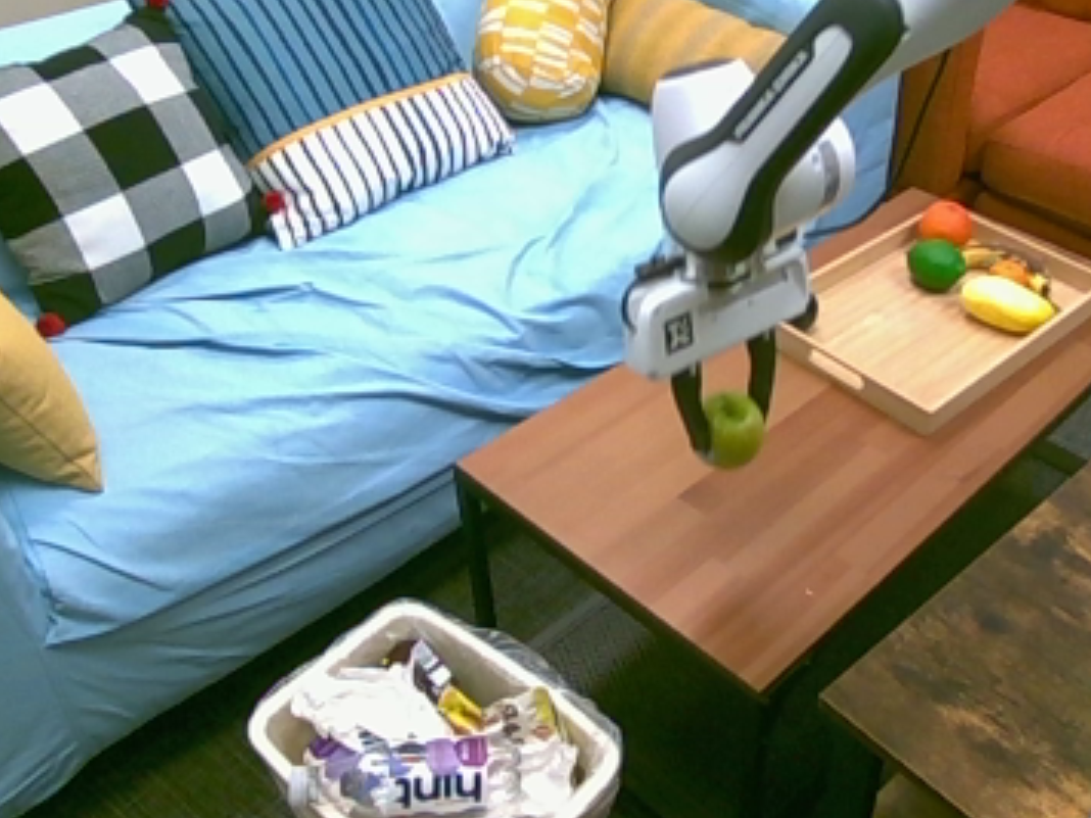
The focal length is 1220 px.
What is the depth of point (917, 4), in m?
0.81
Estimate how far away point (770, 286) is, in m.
1.12
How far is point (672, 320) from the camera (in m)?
1.06
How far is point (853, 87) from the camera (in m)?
0.83
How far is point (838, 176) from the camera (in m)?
0.98
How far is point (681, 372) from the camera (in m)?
1.09
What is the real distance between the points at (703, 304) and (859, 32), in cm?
33.5
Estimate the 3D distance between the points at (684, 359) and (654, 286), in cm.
7.3
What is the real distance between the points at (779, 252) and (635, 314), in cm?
15.3
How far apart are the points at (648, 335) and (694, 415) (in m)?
0.11
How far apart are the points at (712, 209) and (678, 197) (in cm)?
3.1
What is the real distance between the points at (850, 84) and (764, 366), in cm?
38.6
